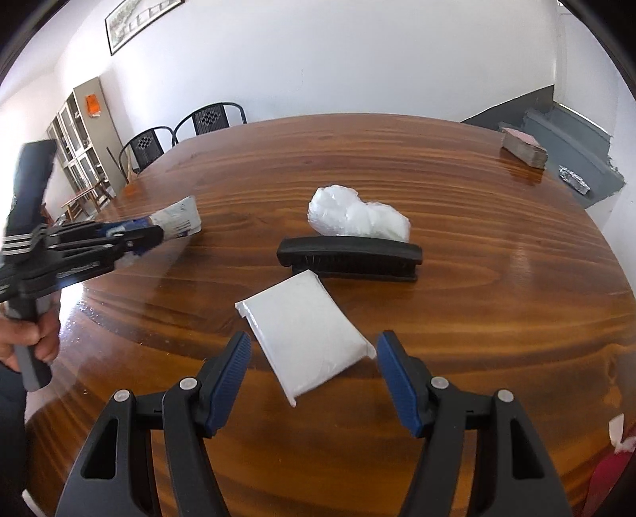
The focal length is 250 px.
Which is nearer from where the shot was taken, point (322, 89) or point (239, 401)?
point (239, 401)

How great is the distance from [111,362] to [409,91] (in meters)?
1.845

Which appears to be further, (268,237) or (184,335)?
(268,237)

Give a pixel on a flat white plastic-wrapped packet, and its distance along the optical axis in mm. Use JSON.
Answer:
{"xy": [305, 335], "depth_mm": 132}

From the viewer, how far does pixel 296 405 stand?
0.121 meters

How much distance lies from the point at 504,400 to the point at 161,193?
18.69 inches

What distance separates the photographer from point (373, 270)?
0.551 ft

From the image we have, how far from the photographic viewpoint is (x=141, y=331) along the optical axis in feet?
0.544

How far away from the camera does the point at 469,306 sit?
5.76 inches

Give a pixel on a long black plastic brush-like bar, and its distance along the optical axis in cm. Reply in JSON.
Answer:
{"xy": [350, 259], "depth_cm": 16.3}

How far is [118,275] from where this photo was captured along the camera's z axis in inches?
8.66

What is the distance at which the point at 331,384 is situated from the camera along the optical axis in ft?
0.419

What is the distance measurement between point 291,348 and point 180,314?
0.343 feet

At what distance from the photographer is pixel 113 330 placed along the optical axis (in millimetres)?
168

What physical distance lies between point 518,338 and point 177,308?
0.261 m

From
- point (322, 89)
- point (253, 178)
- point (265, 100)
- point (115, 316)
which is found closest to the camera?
point (115, 316)

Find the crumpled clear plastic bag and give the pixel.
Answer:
(357, 216)

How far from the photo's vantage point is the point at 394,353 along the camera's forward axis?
0.093m

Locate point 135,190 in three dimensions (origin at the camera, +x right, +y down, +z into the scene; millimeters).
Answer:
(-382, -176, 403)

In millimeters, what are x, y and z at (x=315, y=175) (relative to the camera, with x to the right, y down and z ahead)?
(3, -120, 290)
